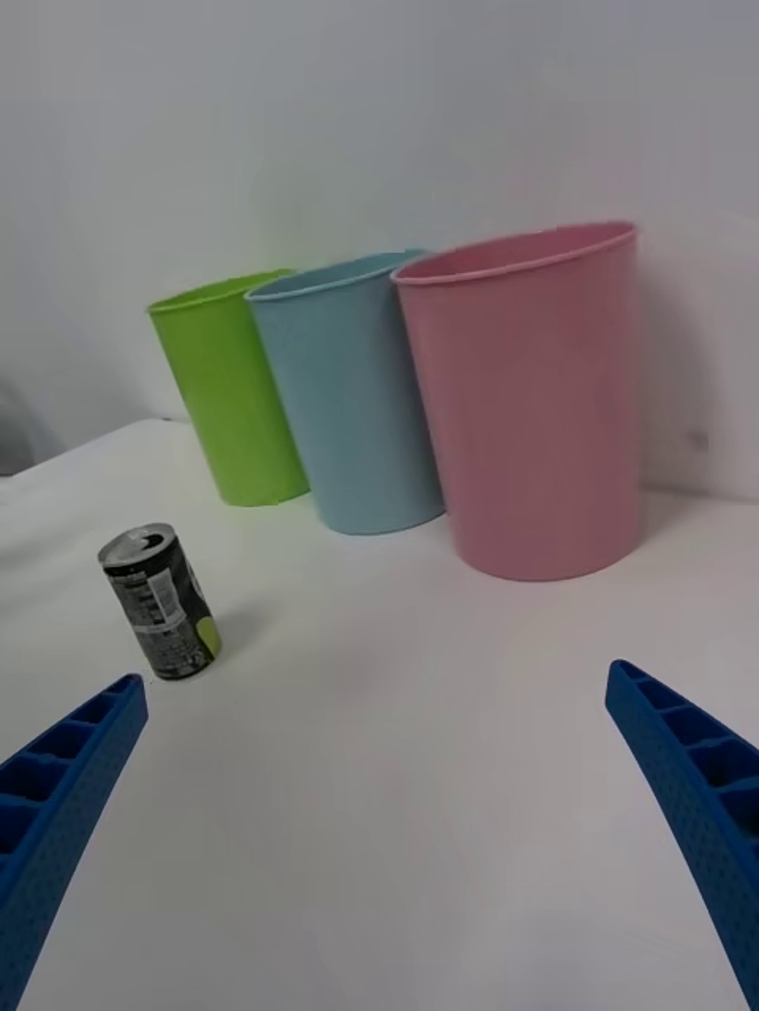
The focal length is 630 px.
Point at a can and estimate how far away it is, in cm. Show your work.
Location: (160, 602)
Opposite edges: (128, 530), (199, 673)
Apparent size = √((199 - 128)² + (673 - 530)²) = 160 px
Actual size ≈ 11.3 cm
Distance from the camera = focal length × actual size / apparent size = 630 × 11.3 / 160 = 44.5 cm
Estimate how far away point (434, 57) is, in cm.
47.8
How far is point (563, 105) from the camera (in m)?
0.435
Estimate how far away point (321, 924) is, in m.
0.270
